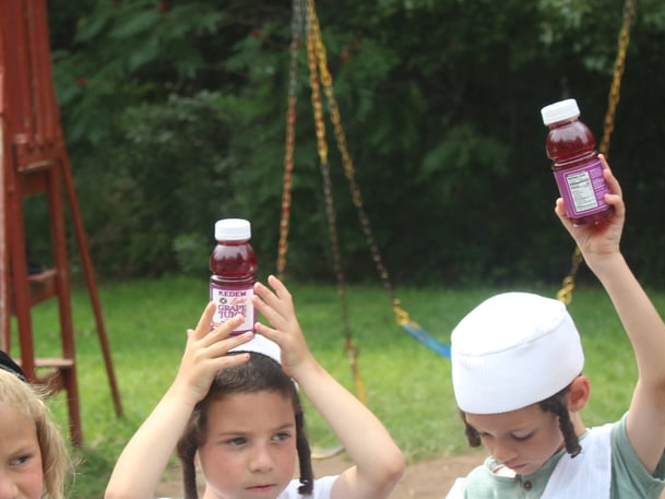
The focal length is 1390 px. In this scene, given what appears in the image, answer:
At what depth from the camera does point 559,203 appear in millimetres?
2700

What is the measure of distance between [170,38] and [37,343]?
4.11m

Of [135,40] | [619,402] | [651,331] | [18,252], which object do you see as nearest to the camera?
[651,331]

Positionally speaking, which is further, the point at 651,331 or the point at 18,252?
the point at 18,252

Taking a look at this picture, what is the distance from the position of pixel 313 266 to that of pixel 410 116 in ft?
7.46

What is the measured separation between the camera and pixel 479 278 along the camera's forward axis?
53.5 feet

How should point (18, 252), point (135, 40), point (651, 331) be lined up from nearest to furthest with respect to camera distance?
point (651, 331)
point (18, 252)
point (135, 40)

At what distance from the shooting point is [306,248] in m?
16.1

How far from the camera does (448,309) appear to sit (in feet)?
46.4

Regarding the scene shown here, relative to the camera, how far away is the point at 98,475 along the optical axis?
22.7ft

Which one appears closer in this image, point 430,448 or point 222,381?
point 222,381

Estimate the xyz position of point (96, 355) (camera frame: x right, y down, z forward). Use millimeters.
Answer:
(-2036, 914, 11864)

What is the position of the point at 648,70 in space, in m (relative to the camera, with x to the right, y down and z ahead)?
(3.54, -2.01, 15.87)

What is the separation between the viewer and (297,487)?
284 cm

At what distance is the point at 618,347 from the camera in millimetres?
10967

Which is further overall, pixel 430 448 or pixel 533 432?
pixel 430 448

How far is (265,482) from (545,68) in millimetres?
14162

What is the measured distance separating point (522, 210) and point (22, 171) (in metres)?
10.2

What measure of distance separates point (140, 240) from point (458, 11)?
5.20 meters

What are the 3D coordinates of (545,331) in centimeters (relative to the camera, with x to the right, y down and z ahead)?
(41, 16, 271)

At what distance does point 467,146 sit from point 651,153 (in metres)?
2.47

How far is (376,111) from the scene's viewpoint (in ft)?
50.2

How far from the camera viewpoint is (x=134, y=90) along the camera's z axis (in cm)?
1651
